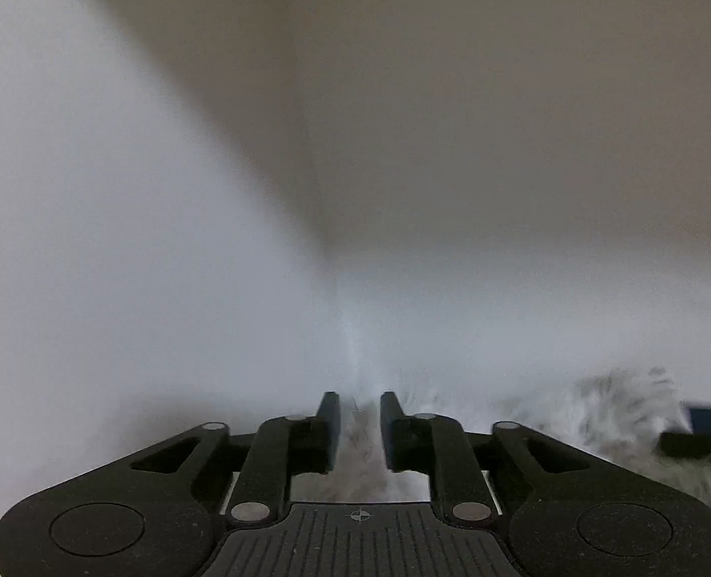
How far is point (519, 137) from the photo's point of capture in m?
0.221

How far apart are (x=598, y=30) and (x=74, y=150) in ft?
0.981

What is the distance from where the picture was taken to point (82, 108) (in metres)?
0.096

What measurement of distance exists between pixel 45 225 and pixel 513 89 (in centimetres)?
25.7

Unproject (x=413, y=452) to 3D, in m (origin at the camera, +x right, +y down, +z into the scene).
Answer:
(0.016, 0.044, 0.096)

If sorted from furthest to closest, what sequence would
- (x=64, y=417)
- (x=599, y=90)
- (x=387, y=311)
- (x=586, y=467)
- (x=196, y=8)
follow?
(x=387, y=311)
(x=599, y=90)
(x=196, y=8)
(x=64, y=417)
(x=586, y=467)

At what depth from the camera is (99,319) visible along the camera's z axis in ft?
0.358

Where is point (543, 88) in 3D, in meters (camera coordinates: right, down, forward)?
(0.122, -0.132, 0.203)

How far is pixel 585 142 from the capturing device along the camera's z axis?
0.209 metres

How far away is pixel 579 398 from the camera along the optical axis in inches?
11.02

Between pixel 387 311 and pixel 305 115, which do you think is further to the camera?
pixel 387 311

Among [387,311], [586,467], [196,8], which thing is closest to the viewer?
[586,467]

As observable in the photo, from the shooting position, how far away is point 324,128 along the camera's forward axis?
0.248m

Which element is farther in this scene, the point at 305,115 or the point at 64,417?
the point at 305,115

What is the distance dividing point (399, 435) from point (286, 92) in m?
0.210

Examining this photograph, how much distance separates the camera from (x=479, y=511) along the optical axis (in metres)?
0.061

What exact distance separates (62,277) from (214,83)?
117 millimetres

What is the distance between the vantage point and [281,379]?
8.58 inches

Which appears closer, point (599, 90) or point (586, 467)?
point (586, 467)

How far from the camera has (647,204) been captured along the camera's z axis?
8.24 inches

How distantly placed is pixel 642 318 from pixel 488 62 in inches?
8.79

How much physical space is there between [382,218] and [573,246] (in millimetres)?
138

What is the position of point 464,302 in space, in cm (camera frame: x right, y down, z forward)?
(8.0, 1.0, 27.6)
